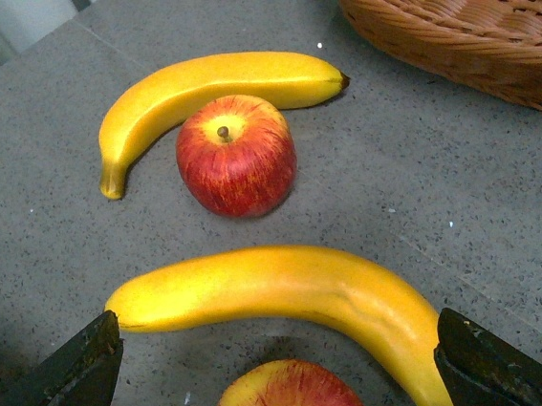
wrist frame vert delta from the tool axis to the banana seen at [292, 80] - 30 mm up
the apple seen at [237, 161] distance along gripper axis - 116 mm
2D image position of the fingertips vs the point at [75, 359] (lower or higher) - Higher
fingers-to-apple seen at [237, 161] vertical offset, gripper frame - 2 mm up
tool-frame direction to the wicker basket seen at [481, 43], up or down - Up
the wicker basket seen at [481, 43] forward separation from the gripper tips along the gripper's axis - 172 mm
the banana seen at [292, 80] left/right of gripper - Right
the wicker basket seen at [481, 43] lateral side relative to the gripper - Right
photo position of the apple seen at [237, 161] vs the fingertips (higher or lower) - Higher
